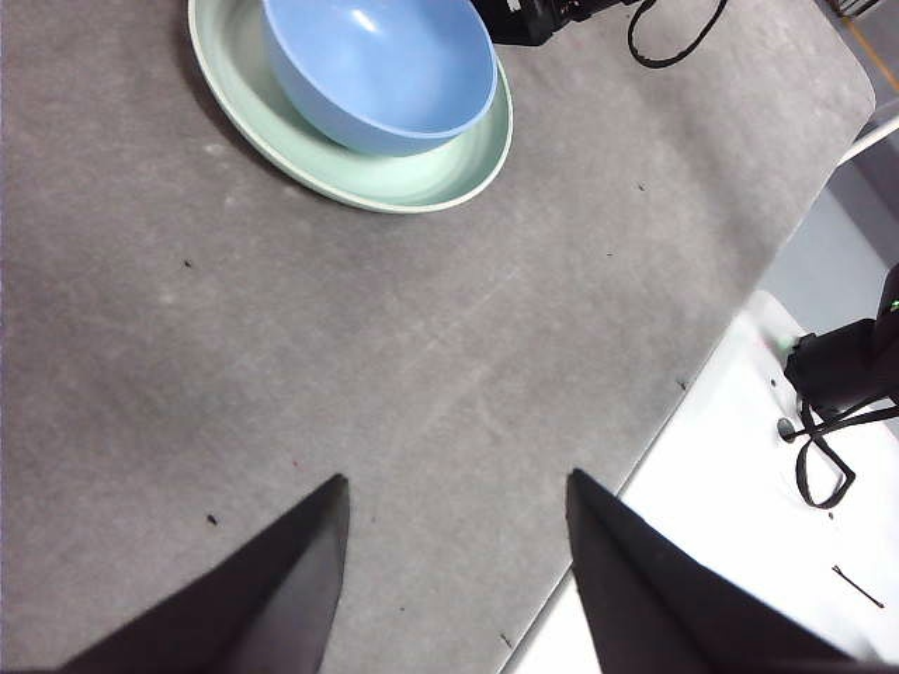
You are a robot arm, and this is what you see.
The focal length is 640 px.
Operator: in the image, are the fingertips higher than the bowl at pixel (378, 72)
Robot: no
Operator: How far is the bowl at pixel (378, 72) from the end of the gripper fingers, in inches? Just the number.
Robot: 13.9
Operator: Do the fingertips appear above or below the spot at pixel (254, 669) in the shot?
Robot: above
